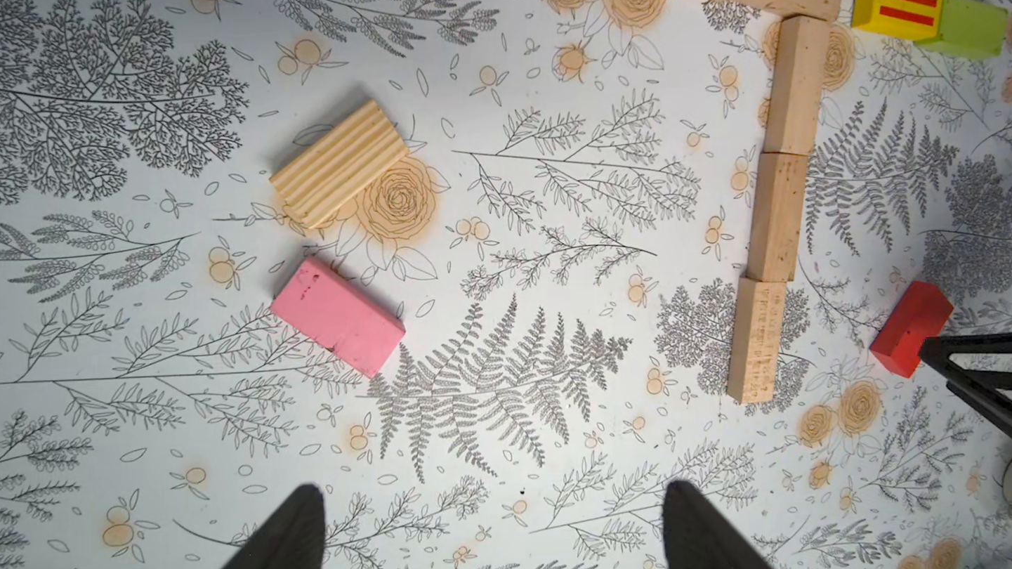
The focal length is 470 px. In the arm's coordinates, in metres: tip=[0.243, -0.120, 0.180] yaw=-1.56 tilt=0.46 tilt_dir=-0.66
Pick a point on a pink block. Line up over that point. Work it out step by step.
Pink block: pixel (323, 306)
Going straight down, the gripper lands at: (396, 300)
Gap right in the image: about -0.037 m
Gap up in the image: about 0.003 m
Image right, in the arm's axes = (cos(yaw), sin(yaw)) = (cos(-1.56), sin(-1.56)) = (0.011, -1.000)
Image up, in the arm's axes = (-sin(yaw), cos(yaw)) = (1.000, 0.011)
Move = gap right * image right + gap up * image up = -0.037 * (0.011, -1.000) + 0.003 * (1.000, 0.011) = (0.003, 0.037) m
Target = tip + move = (0.243, -0.120) + (0.003, 0.037) = (0.246, -0.083) m
Length of the move = sqrt(0.003^2 + 0.037^2) = 0.037 m
Lined up to begin with (within 0.02 m)? 0.037 >= 0.02, so no
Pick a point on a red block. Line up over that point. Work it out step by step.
Red block: pixel (923, 312)
Going straight down, the gripper lands at: (396, 300)
Gap right in the image: about 0.373 m
Gap up in the image: about -0.031 m
Image right, in the arm's axes = (cos(yaw), sin(yaw)) = (cos(-1.56), sin(-1.56)) = (0.011, -1.000)
Image up, in the arm's axes = (-sin(yaw), cos(yaw)) = (1.000, 0.011)
Move = gap right * image right + gap up * image up = 0.373 * (0.011, -1.000) + (-0.031) * (1.000, 0.011) = (-0.027, -0.373) m
Target = tip + move = (0.243, -0.120) + (-0.027, -0.373) = (0.216, -0.493) m
Length of the move = sqrt((-0.027)^2 + (-0.373)^2) = 0.374 m
Lined up to begin with (within 0.02 m)? 0.374 >= 0.02, so no
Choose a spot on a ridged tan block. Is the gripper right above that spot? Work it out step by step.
Ridged tan block: pixel (361, 148)
Going straight down, the gripper lands at: (396, 300)
Gap right in the image: about -0.016 m
Gap up in the image: about 0.074 m
Image right, in the arm's axes = (cos(yaw), sin(yaw)) = (cos(-1.56), sin(-1.56)) = (0.011, -1.000)
Image up, in the arm's axes = (-sin(yaw), cos(yaw)) = (1.000, 0.011)
Move = gap right * image right + gap up * image up = -0.016 * (0.011, -1.000) + 0.074 * (1.000, 0.011) = (0.074, 0.017) m
Target = tip + move = (0.243, -0.120) + (0.074, 0.017) = (0.317, -0.103) m
Length of the move = sqrt(0.074^2 + 0.017^2) = 0.076 m
Lined up (within 0.02 m)? 0.076 >= 0.02, so no
